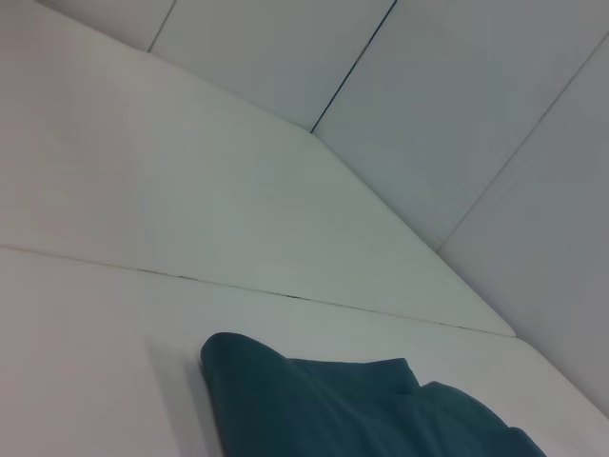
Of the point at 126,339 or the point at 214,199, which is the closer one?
the point at 126,339

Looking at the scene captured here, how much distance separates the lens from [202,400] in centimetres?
31.1

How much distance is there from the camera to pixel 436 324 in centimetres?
64.7

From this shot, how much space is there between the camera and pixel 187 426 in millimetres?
289

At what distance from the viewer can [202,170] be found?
619 mm

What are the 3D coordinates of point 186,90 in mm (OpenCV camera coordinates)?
(-164, -210, 859)

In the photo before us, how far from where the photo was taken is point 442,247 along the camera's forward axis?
95.3 cm

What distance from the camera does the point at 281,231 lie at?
1.982 ft

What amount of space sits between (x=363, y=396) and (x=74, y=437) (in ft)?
0.701

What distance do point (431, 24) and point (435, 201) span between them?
1.064 ft

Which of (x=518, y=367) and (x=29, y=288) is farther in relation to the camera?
(x=518, y=367)

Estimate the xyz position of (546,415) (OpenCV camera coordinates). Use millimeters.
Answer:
(258, 190, 608)

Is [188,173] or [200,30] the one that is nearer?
[188,173]

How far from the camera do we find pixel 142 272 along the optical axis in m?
0.383

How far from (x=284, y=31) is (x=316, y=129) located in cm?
22.9

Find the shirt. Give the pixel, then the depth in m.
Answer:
(314, 409), 0.304 m

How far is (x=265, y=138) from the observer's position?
0.911 m

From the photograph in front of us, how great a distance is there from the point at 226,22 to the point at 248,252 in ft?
1.882
